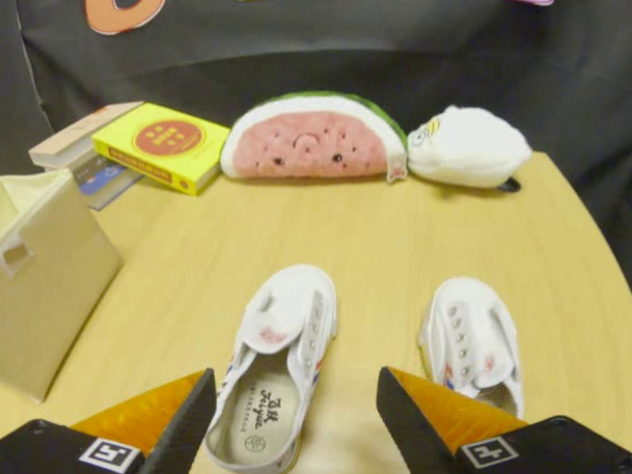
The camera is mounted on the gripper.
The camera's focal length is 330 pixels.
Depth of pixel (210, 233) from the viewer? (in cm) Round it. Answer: About 46 cm.
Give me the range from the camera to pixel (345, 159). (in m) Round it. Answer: Pixel (345, 159) sits about 0.49 m away.
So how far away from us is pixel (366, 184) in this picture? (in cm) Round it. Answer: Around 53 cm.
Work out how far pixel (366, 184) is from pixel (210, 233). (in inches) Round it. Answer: Just about 10 in.
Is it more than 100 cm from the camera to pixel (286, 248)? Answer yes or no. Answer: no
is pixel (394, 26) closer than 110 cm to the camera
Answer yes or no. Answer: yes
